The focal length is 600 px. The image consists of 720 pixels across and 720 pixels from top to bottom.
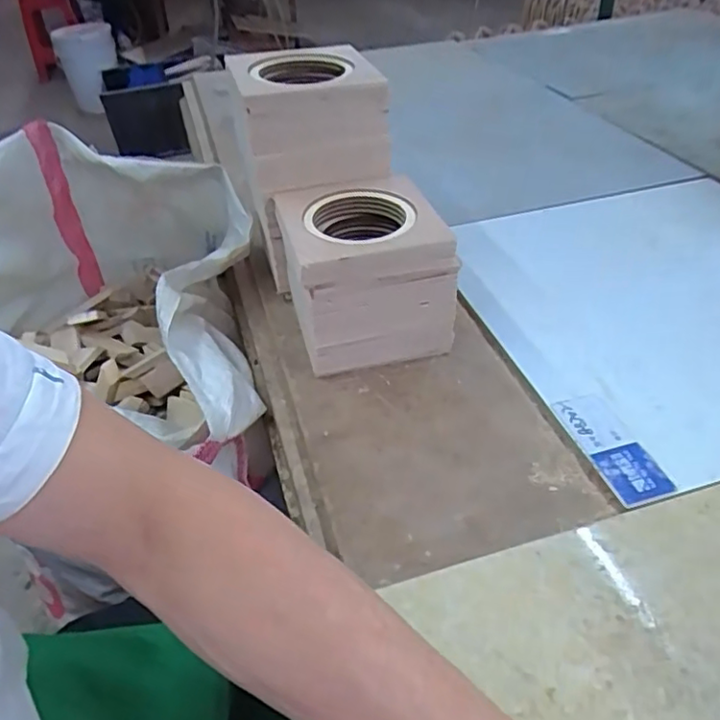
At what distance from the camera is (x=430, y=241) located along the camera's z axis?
461 millimetres

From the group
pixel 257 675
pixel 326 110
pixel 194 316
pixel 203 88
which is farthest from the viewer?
pixel 203 88

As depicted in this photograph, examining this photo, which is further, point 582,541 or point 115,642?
point 115,642

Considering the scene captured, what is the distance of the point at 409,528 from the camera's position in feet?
1.323

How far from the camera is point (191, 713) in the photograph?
1.407 ft

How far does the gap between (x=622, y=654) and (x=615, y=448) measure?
0.154 meters

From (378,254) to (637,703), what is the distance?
0.320 m

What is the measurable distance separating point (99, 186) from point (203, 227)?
13.3 cm

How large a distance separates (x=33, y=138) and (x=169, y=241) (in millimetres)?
197

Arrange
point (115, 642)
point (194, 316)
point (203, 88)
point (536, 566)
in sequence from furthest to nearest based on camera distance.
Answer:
1. point (203, 88)
2. point (194, 316)
3. point (115, 642)
4. point (536, 566)

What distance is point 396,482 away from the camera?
1.439 feet

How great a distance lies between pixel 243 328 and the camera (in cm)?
64.4

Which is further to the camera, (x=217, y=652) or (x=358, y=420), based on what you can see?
(x=358, y=420)

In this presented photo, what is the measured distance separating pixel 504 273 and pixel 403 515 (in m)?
0.326

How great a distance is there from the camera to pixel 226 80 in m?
1.210

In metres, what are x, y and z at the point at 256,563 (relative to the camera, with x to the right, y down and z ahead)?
(-0.044, 0.088, 0.259)

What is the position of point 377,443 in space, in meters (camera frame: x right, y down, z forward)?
(0.014, 0.065, 0.468)

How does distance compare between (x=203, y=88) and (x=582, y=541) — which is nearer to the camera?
(x=582, y=541)

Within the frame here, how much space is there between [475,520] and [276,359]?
0.244 meters

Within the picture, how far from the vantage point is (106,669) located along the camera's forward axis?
41.1 centimetres

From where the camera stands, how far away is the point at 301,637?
247mm

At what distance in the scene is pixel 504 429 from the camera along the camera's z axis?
0.467 m

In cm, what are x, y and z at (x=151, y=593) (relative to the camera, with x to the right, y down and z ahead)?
(-9.5, 10.6, 27.2)
